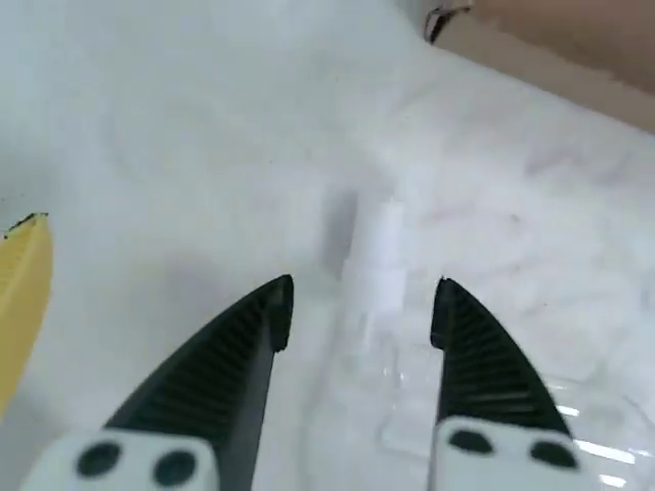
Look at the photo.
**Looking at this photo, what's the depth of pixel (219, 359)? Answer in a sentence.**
The camera is 10.1cm from pixel (219, 359).

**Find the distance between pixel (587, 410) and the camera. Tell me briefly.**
Approximately 18.3cm.

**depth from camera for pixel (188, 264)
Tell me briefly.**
Looks like 17.9cm.

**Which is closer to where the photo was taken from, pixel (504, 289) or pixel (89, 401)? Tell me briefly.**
Pixel (504, 289), it seems.

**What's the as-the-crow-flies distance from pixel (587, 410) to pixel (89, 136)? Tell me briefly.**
Straight line: 21.7cm.

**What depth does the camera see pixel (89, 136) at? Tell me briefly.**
Roughly 16.9cm.

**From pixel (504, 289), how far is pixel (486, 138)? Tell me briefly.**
Straight line: 5.6cm.

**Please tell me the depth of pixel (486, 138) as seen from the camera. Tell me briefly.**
About 15.7cm.

